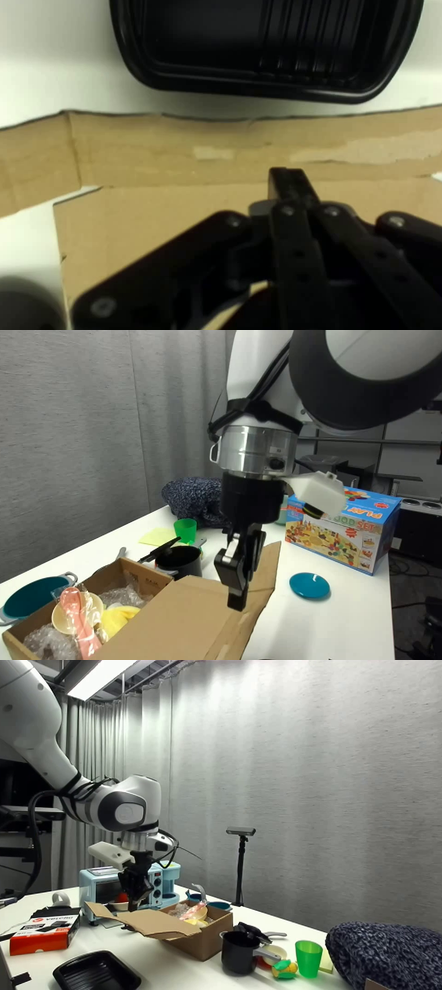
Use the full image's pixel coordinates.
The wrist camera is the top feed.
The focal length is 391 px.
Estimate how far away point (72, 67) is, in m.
0.323
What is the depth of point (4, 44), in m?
0.308
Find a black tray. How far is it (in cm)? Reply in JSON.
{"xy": [243, 23], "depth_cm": 33.5}
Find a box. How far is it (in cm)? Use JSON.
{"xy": [184, 198], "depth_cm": 23.3}
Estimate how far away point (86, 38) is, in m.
0.317
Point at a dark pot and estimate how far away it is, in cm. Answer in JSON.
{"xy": [4, 316], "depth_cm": 34.3}
